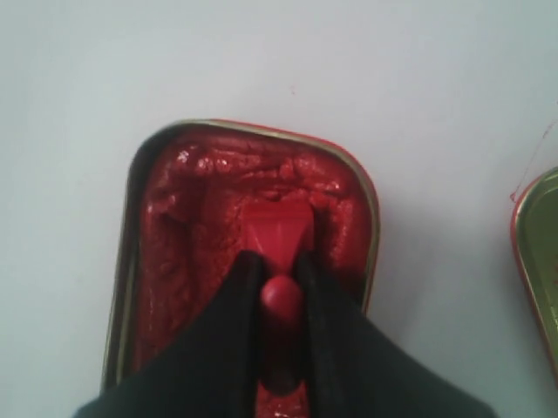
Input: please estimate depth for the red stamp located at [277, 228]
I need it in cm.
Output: about 12 cm
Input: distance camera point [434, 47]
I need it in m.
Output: about 0.19 m
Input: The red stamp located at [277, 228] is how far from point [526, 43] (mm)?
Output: about 148 mm
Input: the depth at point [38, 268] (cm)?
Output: about 19 cm
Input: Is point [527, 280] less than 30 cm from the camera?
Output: yes
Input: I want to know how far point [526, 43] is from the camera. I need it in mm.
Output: about 188 mm
